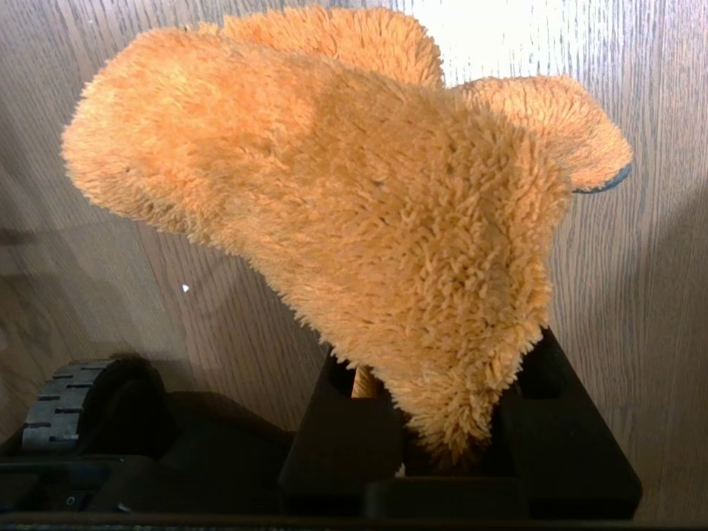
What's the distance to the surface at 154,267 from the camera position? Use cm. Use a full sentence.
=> The estimated depth of the surface at 154,267 from the camera is 47.7 cm.
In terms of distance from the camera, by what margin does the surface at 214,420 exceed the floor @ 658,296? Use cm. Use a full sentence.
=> The front-to-back separation from the floor @ 658,296 back to the surface at 214,420 is 7.5 cm.
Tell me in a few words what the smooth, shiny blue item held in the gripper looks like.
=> It's fluffy and orange, not smooth blue.
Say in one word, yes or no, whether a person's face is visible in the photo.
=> No
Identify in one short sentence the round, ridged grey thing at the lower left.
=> It looks like a wheel with a grooved grey tread.
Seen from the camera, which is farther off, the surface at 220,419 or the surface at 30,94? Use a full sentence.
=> Between the surface at 220,419 and the surface at 30,94, the greater distance from the camera belongs to the surface at 220,419.
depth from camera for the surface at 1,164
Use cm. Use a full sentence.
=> From where the picture was taken, the surface at 1,164 is about 44.7 cm away.
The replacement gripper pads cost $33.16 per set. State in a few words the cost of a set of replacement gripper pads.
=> $33.16 per set
